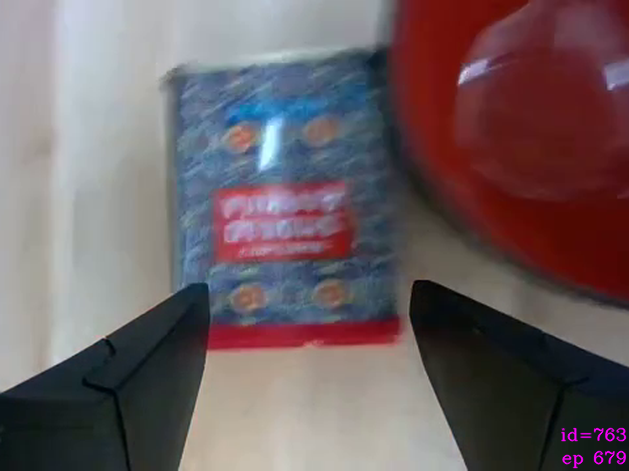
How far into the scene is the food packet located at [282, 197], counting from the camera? About 0.118 metres from the camera.
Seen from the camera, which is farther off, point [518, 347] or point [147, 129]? Point [147, 129] lies farther out.
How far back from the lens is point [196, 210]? 0.119 metres.
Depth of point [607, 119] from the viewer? It's 0.127 metres away.
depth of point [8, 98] Somewhere near 0.170 metres.
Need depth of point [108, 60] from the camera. Close to 0.169 metres.
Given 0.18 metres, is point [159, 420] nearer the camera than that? Yes
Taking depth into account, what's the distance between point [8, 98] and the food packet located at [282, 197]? 0.140 metres
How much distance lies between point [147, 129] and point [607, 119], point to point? Around 0.155 metres.
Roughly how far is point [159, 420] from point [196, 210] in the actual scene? Somewhere around 0.062 metres.
